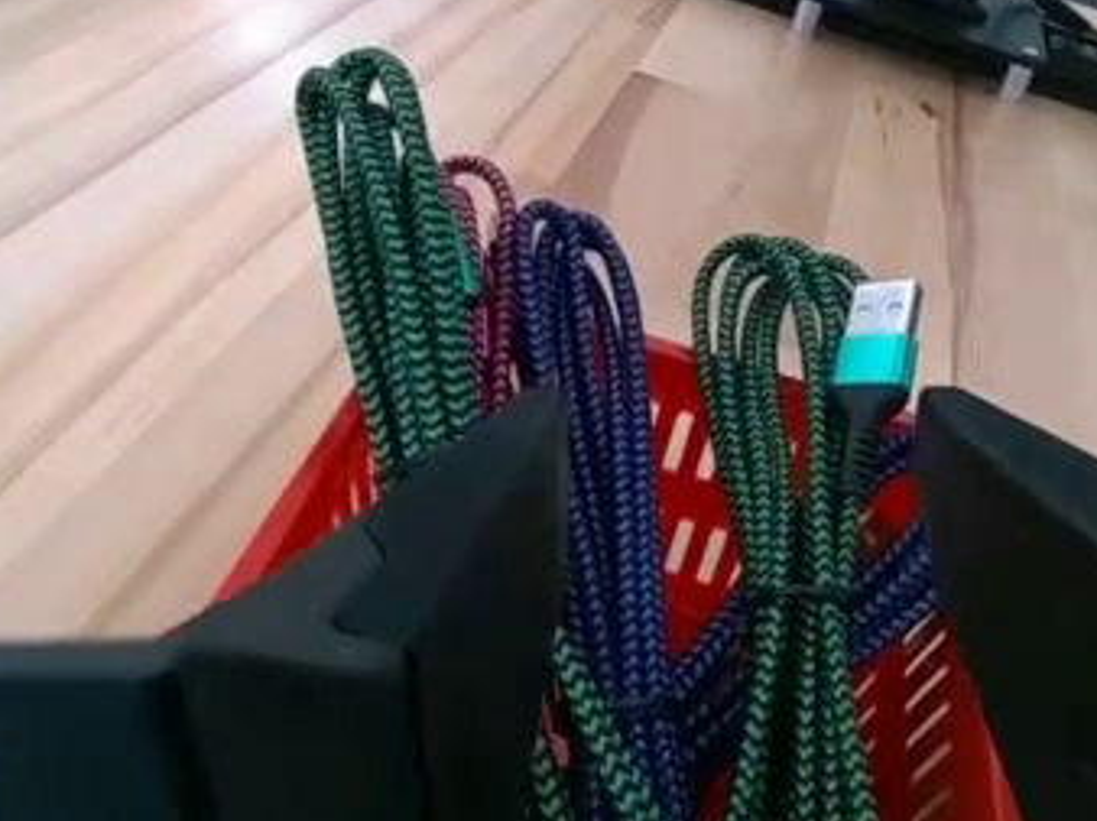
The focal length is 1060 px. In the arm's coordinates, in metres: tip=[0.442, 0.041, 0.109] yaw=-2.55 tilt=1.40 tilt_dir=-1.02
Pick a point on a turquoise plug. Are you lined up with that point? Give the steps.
Turquoise plug: at (874, 335)
Going straight down, the gripper lands at: (644, 729)
Offset right in the picture ~ 0.035 m
Offset up in the picture ~ 0.069 m
Picture right, in the arm's axes = (cos(yaw), sin(yaw)) = (cos(-2.55), sin(-2.55)) = (-0.830, -0.558)
Picture up, in the arm's axes = (-sin(yaw), cos(yaw)) = (0.558, -0.830)
Move = offset right * picture right + offset up * picture up = 0.035 * (-0.830, -0.558) + 0.069 * (0.558, -0.830) = (0.009, -0.077) m
Goal = tip + move = (0.442, 0.041) + (0.009, -0.077) = (0.451, -0.036) m
Length of the move = sqrt(0.009**2 + (-0.077)**2) = 0.078 m
Lined up (within 0.02 m)? 0.078 >= 0.02, so no
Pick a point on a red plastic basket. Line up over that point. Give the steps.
Red plastic basket: at (939, 705)
Going straight down, the gripper lands at: (644, 729)
Offset right in the picture ~ 0.052 m
Offset up in the picture ~ 0.024 m
Picture right, in the arm's axes = (cos(yaw), sin(yaw)) = (cos(-2.55), sin(-2.55)) = (-0.830, -0.558)
Picture up, in the arm's axes = (-sin(yaw), cos(yaw)) = (0.558, -0.830)
Move = offset right * picture right + offset up * picture up = 0.052 * (-0.830, -0.558) + 0.024 * (0.558, -0.830) = (-0.030, -0.049) m
Goal = tip + move = (0.442, 0.041) + (-0.030, -0.049) = (0.412, -0.008) m
Length of the move = sqrt((-0.030)**2 + (-0.049)**2) = 0.057 m
Lined up to begin with (within 0.02 m)? 0.057 >= 0.02, so no
